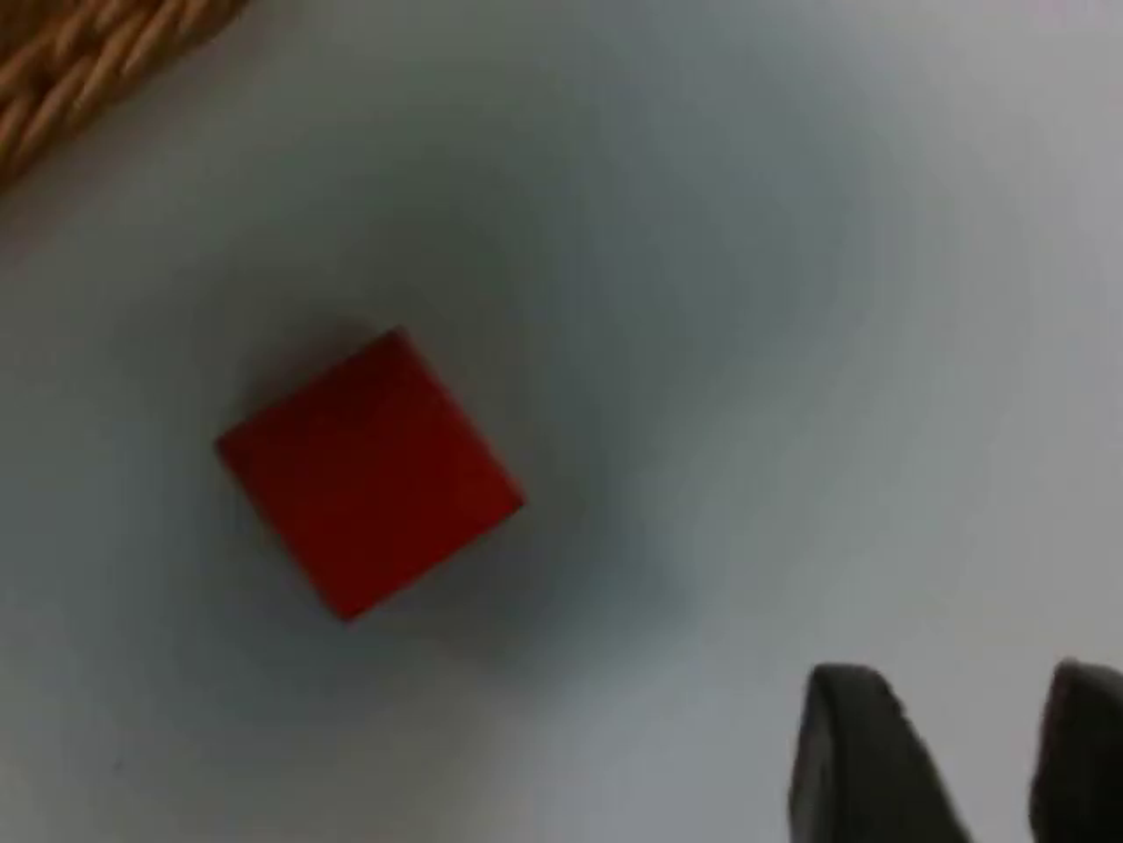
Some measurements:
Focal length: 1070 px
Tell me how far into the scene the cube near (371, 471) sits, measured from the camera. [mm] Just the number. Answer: 232
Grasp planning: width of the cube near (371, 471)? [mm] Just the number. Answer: 47
